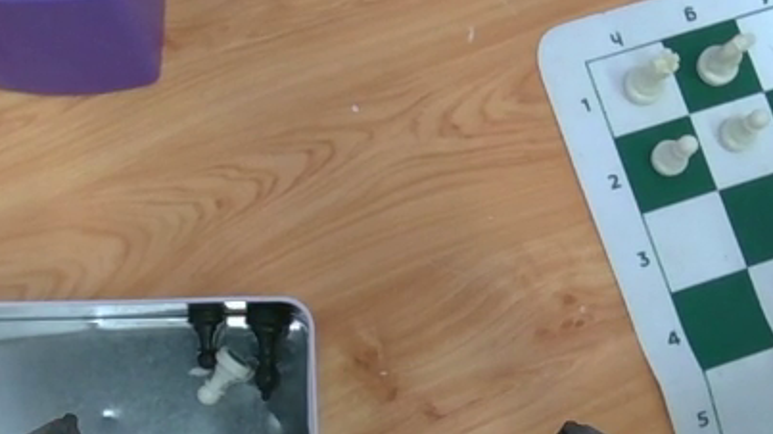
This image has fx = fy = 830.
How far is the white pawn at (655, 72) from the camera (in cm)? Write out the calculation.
Actual size ≈ 2.7 cm
Endpoints: (630, 98), (674, 54)
Apparent size = √((674 − 630)² + (98 − 54)²) = 62 px
Distance = focal length × actual size / apparent size = 830 × 2.7 / 62 = 36.1 cm
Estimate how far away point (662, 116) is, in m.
0.375
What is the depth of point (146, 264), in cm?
36.4
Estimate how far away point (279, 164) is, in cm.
37.0
